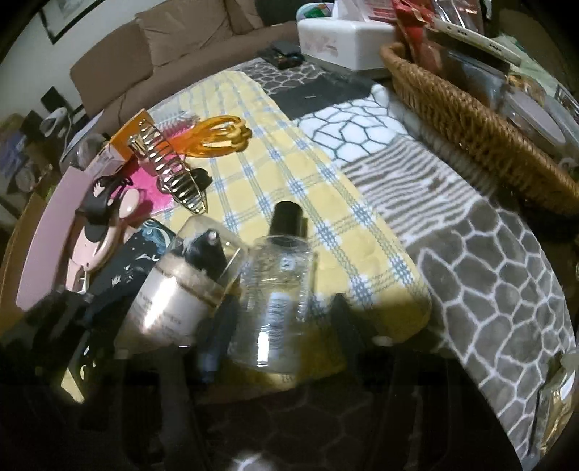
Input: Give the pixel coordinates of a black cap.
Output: column 286, row 219
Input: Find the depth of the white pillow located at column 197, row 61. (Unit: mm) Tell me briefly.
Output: The camera can't see the white pillow from here.
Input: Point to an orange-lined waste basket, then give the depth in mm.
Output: The camera can't see the orange-lined waste basket from here.
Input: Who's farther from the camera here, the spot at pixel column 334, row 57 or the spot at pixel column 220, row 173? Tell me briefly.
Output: I think the spot at pixel column 334, row 57.
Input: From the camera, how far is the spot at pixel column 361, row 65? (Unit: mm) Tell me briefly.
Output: It's roughly 225 millimetres from the lens.
